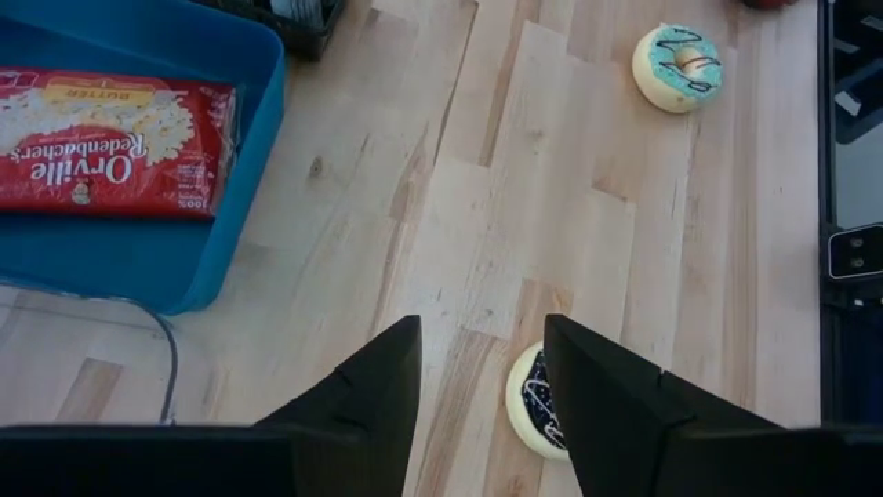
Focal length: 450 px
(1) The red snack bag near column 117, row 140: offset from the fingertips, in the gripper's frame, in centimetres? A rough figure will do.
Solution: 22 centimetres to the left, 3 centimetres up and 19 centimetres forward.
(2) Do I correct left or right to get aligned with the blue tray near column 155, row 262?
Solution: Left.
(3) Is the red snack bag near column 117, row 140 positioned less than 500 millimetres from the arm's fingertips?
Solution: Yes.
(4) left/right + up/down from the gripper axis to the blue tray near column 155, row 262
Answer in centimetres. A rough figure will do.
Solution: 20 centimetres to the left and 5 centimetres down.
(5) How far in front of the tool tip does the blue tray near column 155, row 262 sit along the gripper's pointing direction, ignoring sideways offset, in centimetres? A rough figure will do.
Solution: 17 centimetres.
